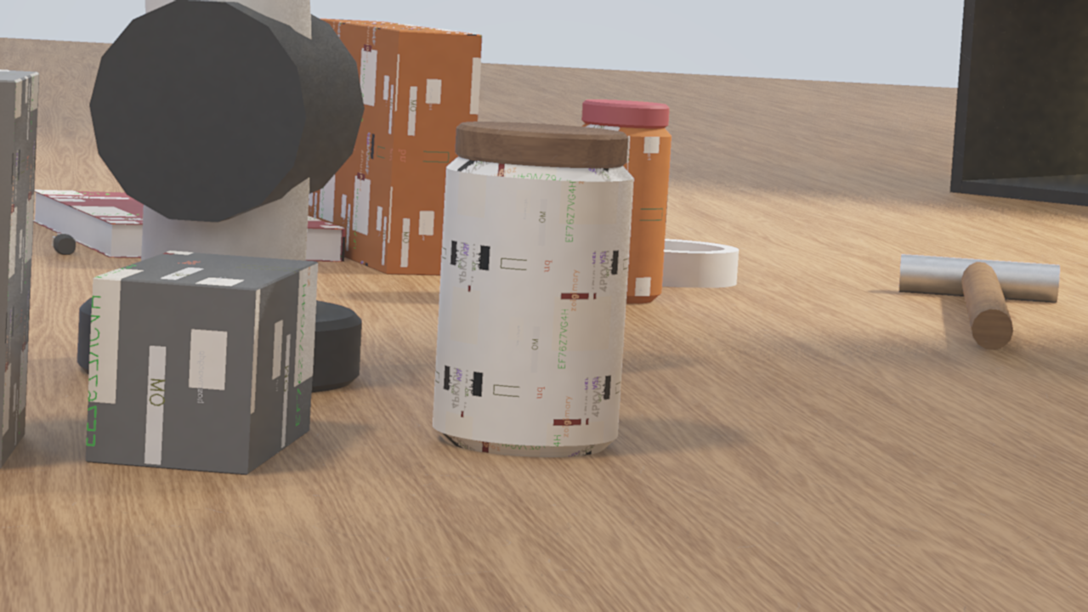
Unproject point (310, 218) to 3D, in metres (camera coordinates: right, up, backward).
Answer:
(-0.167, 0.063, -2.195)

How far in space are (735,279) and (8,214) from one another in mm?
973

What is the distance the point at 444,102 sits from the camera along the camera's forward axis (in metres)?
2.066

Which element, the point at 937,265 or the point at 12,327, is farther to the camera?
the point at 937,265

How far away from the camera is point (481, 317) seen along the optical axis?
1340 mm

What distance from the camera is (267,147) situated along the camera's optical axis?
146.7 cm

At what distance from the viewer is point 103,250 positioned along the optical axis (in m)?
2.095

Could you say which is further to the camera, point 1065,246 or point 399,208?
point 1065,246

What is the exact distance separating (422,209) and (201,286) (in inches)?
32.40

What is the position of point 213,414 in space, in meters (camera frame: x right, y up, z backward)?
(-0.135, -0.044, -1.256)

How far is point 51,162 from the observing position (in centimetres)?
288.9

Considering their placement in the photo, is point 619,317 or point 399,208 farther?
point 399,208

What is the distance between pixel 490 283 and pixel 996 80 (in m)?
1.978

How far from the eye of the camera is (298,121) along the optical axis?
4.800 ft

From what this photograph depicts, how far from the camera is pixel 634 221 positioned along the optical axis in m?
1.964

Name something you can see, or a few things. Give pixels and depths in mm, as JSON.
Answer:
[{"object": "box", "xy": [401, 142], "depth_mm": 2059}]

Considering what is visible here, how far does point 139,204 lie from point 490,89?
282.8 cm

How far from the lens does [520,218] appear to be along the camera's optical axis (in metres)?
1.329
